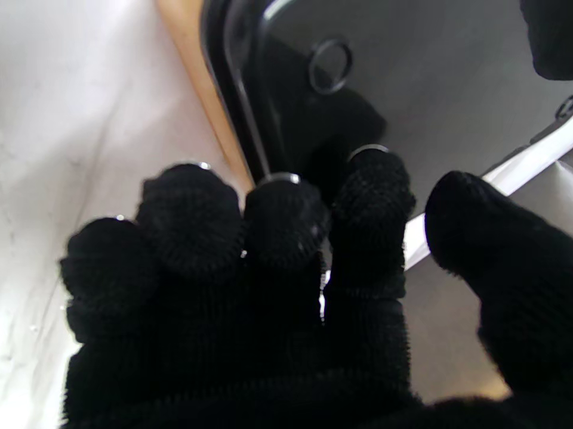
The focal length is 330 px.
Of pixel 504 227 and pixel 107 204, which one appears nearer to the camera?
pixel 504 227

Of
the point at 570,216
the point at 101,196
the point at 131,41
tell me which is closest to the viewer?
the point at 131,41

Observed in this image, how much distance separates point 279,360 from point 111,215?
119mm

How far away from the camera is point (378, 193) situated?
7.7 centimetres

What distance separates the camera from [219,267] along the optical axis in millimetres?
69

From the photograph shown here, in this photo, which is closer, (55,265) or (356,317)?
(356,317)

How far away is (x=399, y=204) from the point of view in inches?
3.08

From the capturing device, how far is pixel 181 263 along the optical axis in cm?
6.7

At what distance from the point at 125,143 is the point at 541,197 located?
1.585 feet

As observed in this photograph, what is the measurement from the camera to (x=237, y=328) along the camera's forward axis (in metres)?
0.07

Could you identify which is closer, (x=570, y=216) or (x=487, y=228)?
(x=487, y=228)

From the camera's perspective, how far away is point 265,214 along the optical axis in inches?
2.96

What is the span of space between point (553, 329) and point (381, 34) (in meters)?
0.08

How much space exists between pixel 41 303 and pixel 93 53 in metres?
0.13

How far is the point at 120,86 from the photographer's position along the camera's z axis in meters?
0.12

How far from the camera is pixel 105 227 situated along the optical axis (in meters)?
0.07

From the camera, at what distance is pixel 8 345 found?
17.2 centimetres

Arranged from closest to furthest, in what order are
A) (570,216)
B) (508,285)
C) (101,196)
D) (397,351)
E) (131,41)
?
(508,285) → (397,351) → (131,41) → (101,196) → (570,216)

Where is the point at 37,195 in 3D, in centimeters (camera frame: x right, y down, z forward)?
(-10.2, -0.8, 12.9)

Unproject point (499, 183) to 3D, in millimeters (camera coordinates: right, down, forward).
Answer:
(246, -36, 386)

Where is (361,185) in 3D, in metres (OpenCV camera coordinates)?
(0.018, -0.007, 0.078)
